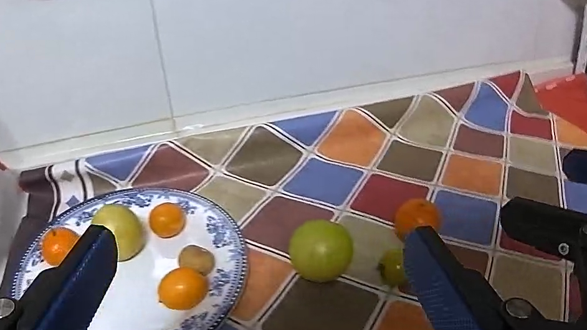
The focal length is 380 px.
grip width for the green fruit at [321, 247] (millimeters) = 49
the green fruit at [321, 247] distance from viewpoint (millimeters) = 271
